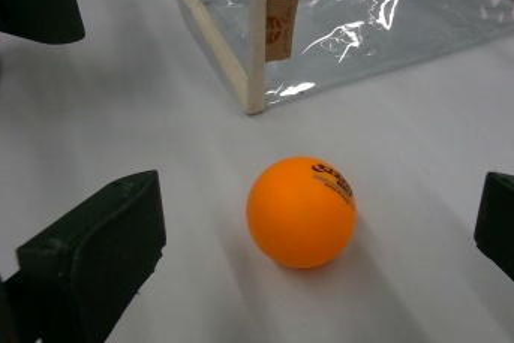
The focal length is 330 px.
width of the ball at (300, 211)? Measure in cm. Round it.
4cm

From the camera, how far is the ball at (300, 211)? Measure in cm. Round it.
10cm

